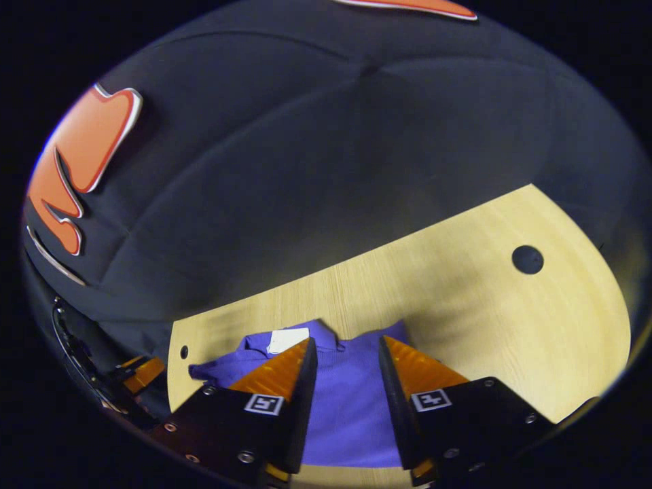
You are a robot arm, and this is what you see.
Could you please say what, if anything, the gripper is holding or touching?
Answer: Nothing is clearly held; the open jaws are over the purple fabric.
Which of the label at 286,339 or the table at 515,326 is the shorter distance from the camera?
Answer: The table.
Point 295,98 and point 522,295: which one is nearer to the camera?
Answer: Point 295,98.
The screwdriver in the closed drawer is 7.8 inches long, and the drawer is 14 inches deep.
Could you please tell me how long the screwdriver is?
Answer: 7.8 inches
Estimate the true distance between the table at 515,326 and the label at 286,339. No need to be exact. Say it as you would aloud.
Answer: Thirty-five centimetres.
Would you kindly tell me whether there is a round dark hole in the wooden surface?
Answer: Yes, there is.
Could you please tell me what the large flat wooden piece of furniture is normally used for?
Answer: Putting things on
